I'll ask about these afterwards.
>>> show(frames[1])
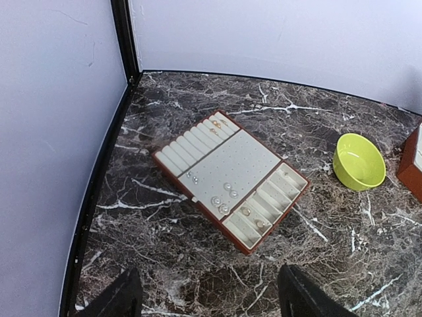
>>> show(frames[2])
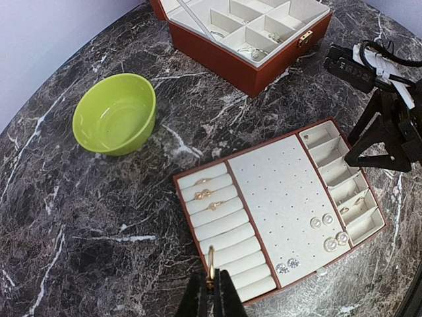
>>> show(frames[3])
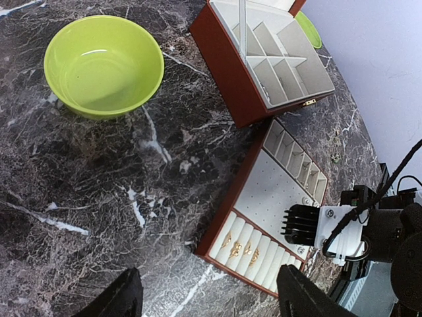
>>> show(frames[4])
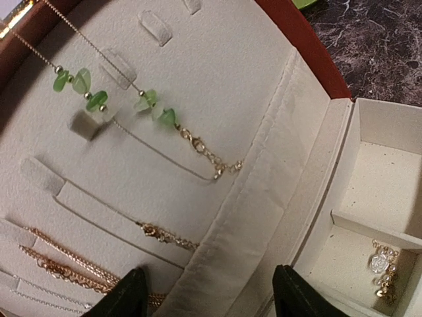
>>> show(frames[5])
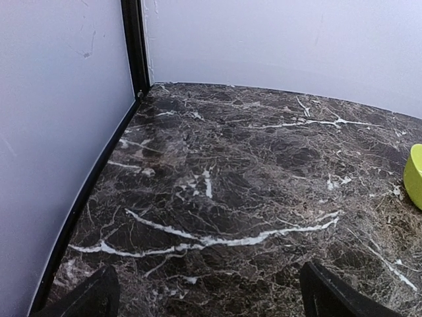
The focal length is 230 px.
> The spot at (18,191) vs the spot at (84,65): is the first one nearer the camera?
yes
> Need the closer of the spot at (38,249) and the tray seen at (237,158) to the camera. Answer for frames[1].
the spot at (38,249)
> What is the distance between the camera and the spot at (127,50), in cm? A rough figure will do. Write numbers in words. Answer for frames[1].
forty-eight centimetres
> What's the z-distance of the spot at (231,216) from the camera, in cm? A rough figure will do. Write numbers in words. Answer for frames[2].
twenty-two centimetres
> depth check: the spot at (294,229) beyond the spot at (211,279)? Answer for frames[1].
yes
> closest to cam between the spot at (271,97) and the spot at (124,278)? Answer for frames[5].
the spot at (124,278)
